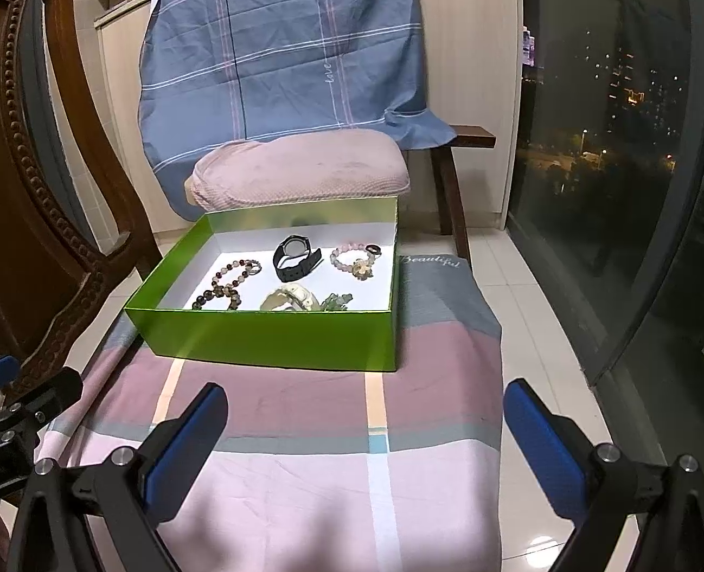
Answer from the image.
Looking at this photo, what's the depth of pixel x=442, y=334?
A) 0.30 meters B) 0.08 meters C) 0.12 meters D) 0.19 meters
A

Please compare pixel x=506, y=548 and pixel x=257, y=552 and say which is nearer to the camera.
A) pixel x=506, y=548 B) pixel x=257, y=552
B

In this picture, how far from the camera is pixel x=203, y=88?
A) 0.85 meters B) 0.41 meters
A

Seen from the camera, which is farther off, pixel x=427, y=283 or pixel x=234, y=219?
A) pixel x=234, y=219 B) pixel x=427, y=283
A

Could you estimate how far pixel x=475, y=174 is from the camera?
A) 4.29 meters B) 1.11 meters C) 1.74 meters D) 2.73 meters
B

